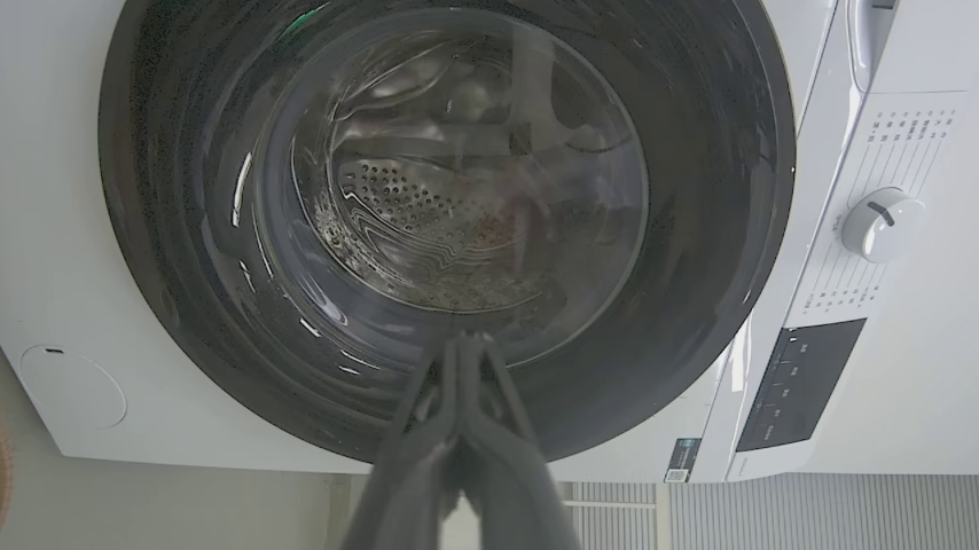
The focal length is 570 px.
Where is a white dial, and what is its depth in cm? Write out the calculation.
Position in the image: (889, 215)
Endpoints: (864, 257), (903, 191)
Size in pixels = √((903 - 864)² + (257 - 191)²) = 77 px
Actual size ≈ 5.4 cm
Distance = focal length · actual size / size in pixels = 570 · 5.4 / 77 = 40.0 cm
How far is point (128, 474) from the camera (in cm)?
80.2
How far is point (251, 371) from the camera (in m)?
0.50
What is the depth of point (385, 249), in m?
0.52
